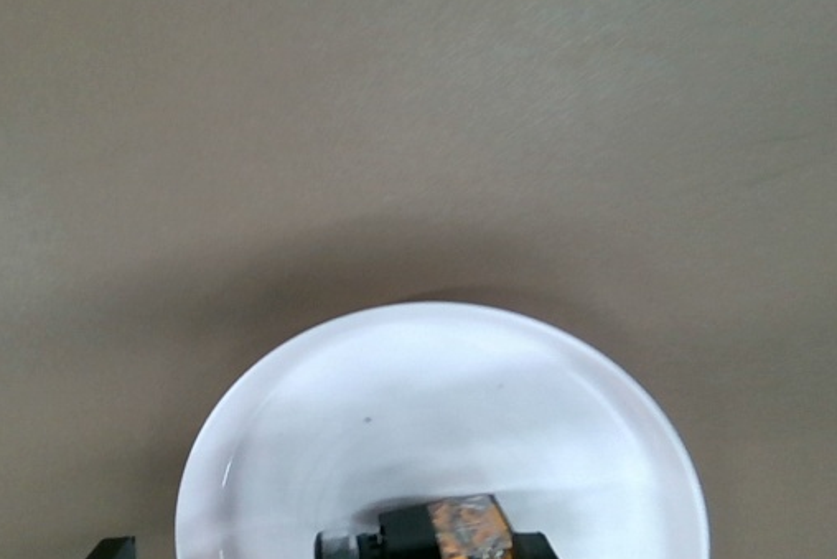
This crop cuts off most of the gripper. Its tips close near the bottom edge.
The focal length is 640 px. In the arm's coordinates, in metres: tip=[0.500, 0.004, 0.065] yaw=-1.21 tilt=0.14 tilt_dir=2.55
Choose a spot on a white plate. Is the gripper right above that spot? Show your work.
White plate: at (392, 406)
Where the gripper would land: (357, 438)
Gap right in the picture ≈ 0.013 m
Gap up in the picture ≈ 0.013 m
Picture right, in the arm's axes = (cos(yaw), sin(yaw)) = (cos(-1.21), sin(-1.21)) = (0.353, -0.936)
Picture up, in the arm's axes = (-sin(yaw), cos(yaw)) = (0.936, 0.353)
Move = gap right × picture right + gap up × picture up = 0.013 × (0.353, -0.936) + 0.013 × (0.936, 0.353) = (0.017, -0.008) m
Target = tip + move = (0.500, 0.004) + (0.017, -0.008) = (0.517, -0.004) m
Distance to move = √(0.017² + (-0.008)²) = 0.019 m
Lined up (within 0.02 m)? 0.019 < 0.02, so yes
